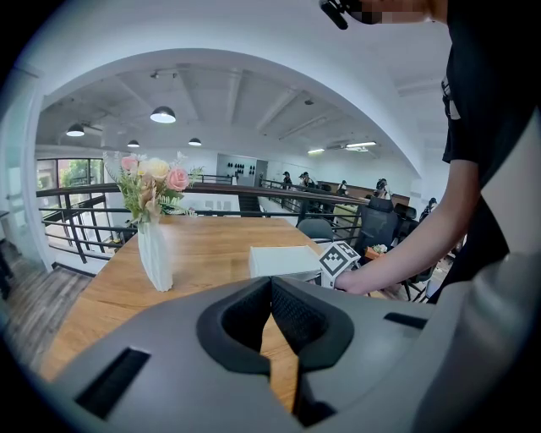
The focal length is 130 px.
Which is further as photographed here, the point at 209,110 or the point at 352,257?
the point at 209,110

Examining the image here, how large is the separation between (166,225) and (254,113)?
211.20 inches

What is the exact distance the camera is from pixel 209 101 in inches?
126.71

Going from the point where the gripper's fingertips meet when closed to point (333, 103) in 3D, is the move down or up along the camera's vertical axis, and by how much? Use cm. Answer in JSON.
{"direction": "up", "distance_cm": 151.6}

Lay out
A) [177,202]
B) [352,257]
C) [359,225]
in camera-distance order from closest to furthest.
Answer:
[177,202] < [352,257] < [359,225]

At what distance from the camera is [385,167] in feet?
12.653

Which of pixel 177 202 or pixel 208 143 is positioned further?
pixel 208 143

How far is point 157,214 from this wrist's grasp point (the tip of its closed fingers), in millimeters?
236

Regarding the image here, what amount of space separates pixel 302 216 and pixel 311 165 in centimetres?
558.5

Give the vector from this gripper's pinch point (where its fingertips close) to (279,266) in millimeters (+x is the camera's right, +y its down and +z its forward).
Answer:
(24, 119, 288)

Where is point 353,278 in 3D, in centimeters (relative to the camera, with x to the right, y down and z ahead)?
(18.7, 14.4, 23.6)

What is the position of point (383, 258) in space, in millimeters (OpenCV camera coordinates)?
(267, 104, 232)

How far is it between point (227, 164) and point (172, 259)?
5.884 m

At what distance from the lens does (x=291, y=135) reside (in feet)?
17.733

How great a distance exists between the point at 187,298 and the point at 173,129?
6.648 m

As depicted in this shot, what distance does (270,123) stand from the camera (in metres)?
4.858

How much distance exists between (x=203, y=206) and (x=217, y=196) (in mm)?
634

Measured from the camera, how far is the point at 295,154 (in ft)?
19.667

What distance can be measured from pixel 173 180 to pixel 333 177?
642.7cm

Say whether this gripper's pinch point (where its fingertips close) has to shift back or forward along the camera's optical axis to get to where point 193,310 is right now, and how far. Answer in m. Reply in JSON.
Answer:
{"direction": "back", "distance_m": 0.059}

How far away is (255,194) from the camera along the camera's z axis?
109.6cm

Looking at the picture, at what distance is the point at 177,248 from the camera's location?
0.499m

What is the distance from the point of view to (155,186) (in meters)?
0.174

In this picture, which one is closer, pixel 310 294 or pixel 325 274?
pixel 310 294

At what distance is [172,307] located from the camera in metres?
0.050

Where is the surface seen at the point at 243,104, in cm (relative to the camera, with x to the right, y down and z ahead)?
(-94.1, -390.8, 365.4)

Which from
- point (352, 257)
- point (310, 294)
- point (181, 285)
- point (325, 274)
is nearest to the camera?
point (310, 294)
